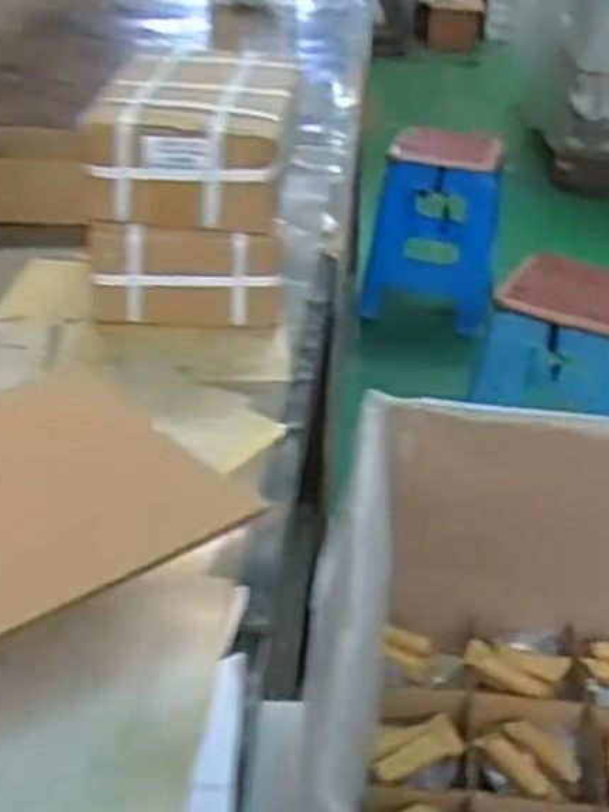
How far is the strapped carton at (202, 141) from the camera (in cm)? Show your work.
Opposite edges: (79, 122), (288, 122)
Actual size: about 24.9 cm
Apparent size = 288 - 79 = 209 px
Focal length: about 1000 px
Distance = focal length * actual size / apparent size = 1000 * 24.9 / 209 = 119.1 cm
